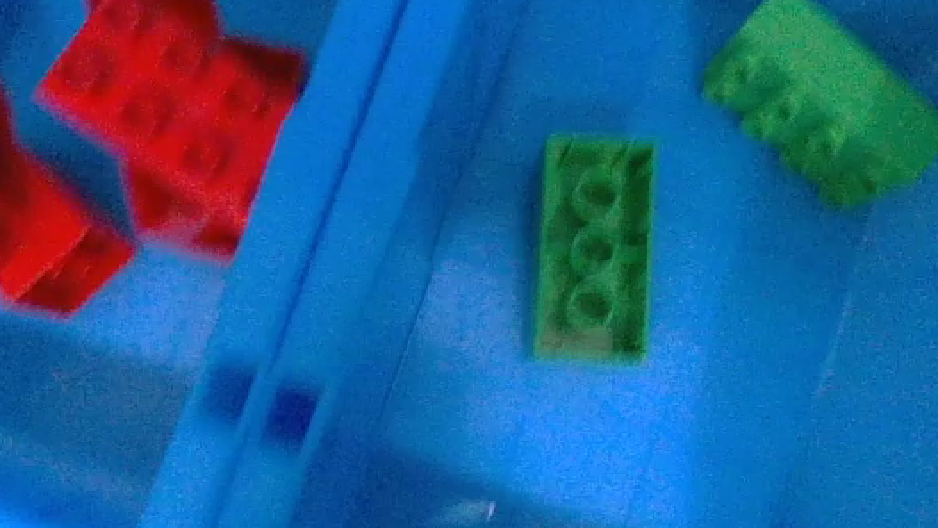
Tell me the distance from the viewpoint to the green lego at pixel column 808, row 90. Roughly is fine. 0.19 m or so.
